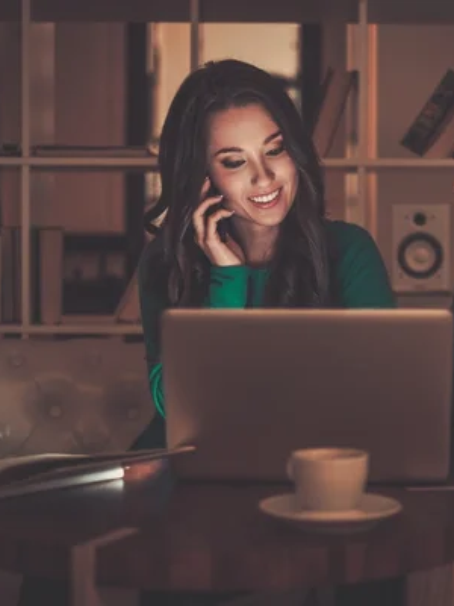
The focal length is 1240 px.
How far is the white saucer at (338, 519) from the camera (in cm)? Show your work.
Edge pixels: (259, 510), (401, 510)
Actual size ≈ 16.8 cm
Size in pixels = 401 - 259 = 142 px
Distance from the camera = focal length · actual size / size in pixels = 1240 · 16.8 / 142 = 146.7 cm
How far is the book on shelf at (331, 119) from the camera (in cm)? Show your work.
Edge pixels: (353, 70), (320, 159)
Actual size ≈ 27.2 cm
Size in pixels = √((353 - 320)² + (159 - 70)²) = 95 px
Distance from the camera = focal length · actual size / size in pixels = 1240 · 27.2 / 95 = 355.0 cm
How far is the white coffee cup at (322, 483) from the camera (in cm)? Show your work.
Edge pixels: (286, 467), (368, 467)
Actual size ≈ 9.7 cm
Size in pixels = 368 - 286 = 82 px
Distance from the camera = focal length · actual size / size in pixels = 1240 · 9.7 / 82 = 146.7 cm
